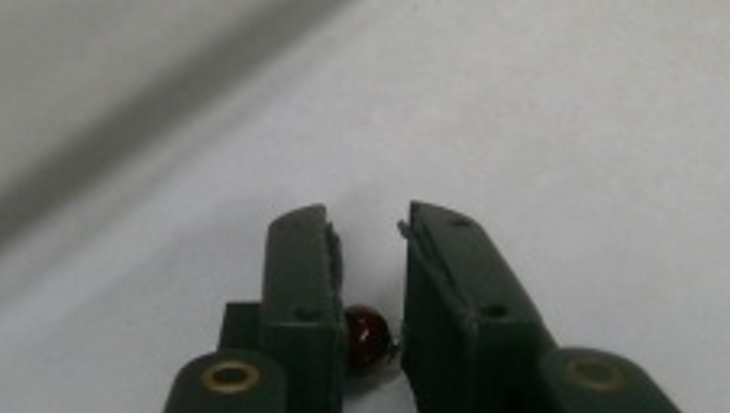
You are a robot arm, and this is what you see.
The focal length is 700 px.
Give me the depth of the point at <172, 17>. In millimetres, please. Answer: 132 millimetres.
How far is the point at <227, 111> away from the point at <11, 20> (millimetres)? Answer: 45 millimetres.
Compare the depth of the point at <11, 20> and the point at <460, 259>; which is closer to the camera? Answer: The point at <460, 259>.
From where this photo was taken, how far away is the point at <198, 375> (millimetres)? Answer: 69 millimetres.
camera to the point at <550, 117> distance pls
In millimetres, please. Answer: 136 millimetres.
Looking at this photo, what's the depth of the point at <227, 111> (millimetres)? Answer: 126 millimetres.
